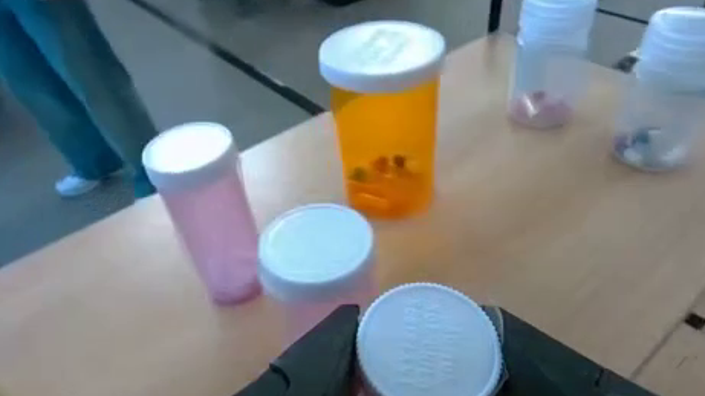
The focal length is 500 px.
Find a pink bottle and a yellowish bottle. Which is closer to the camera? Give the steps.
Pink bottle: pixel (190, 158), depth ≈ 14.5 cm
Yellowish bottle: pixel (381, 57), depth ≈ 17.1 cm
Compare the depths: 14.5 < 17.1
Answer: pink bottle
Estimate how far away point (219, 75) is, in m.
2.456
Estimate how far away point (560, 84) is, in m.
0.238
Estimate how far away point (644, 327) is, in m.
0.164
